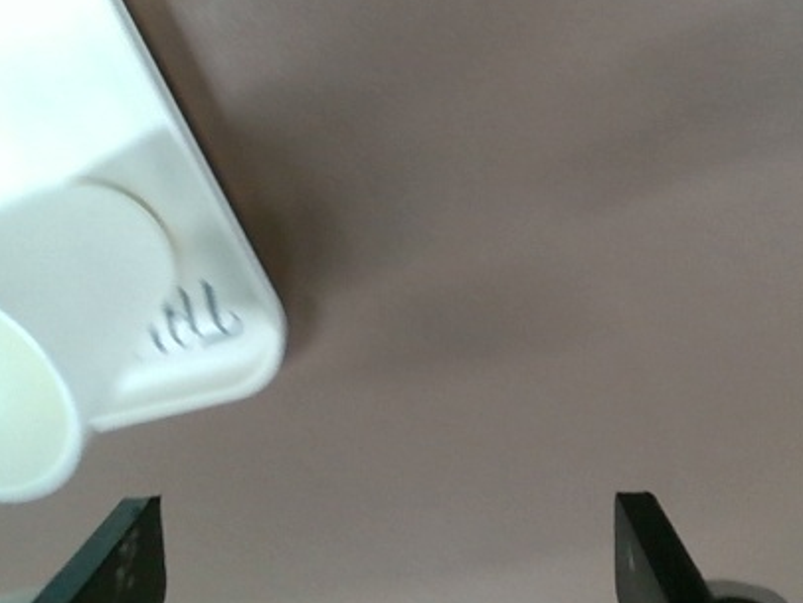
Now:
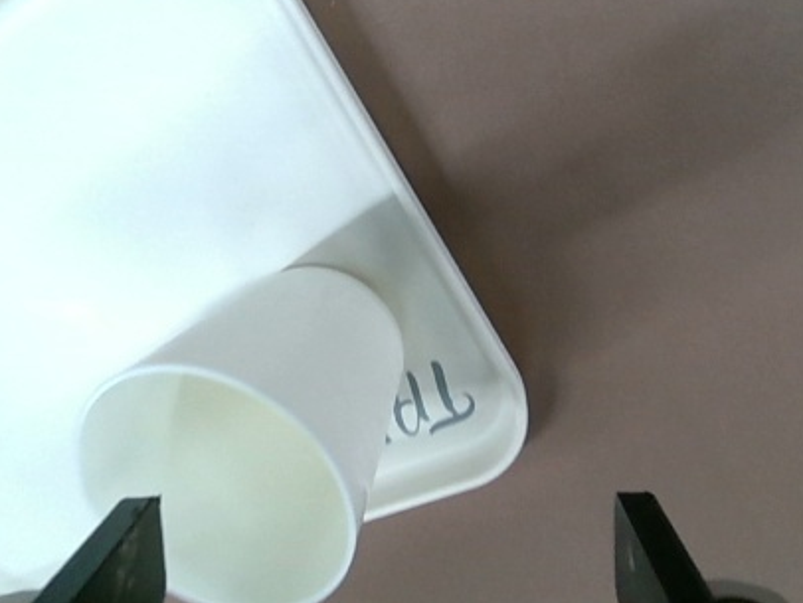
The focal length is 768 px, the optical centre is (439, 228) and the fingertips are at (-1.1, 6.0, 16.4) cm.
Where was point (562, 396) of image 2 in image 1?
[319, 324]
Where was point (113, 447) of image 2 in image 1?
out of view
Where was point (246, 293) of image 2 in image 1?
[18, 207]
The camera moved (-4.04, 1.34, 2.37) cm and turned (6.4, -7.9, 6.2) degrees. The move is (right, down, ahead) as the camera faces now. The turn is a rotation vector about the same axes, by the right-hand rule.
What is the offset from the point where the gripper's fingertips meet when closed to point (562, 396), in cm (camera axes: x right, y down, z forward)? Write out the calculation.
Match in image 1: (319, 324)
Lens distortion: small
Corrected for the turn = (319, 324) rotated by (-6.4, 7.9, -6.2) degrees = (440, 418)
Parallax in x = 440 − 562 = -122 px
Pixels from centre = 440 − 439 = 1 px
Depth = (focal length × move right − pixels from centre × move ahead) / parallax = (768 × (-4.04) − 1 × 2.37) / (-122) = (-3102.72 − 2.37) / (-122) = -3105.09 / (-122) = 25.5 cm
Right of the camera = (x − centre x) × depth / focal length = (562 − 439) × 25.5 / 768 = 4.1 cm
Down from the camera = (y − centre y) × depth / focal length = (396 − 228) × 25.5 / 768 = 5.6 cm
Offset = (right, down, depth) − fingertips = (4.1, 5.6, 25.5) − (-1.1, 6.0, 16.4) = (5.2, -0.4, 9.1) cm
Is that point where the fingertips would close? no
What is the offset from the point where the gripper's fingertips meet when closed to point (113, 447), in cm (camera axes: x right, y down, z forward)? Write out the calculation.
Match in image 1: out of view, so can't triangulate
Depth ≈ 20.0 cm
Right of the camera = (x − centre x) × depth / focal length = (113 − 439) × 20.0 / 768 = -8.5 cm
Down from the camera = (y − centre y) × depth / focal length = (447 − 228) × 20.0 / 768 = 5.7 cm
Offset = (right, down, depth) − fingertips = (-8.5, 5.7, 20.0) − (-1.1, 6.0, 16.4) = (-7.4, -0.3, 3.6) cm
Is that point where the fingertips would close? no
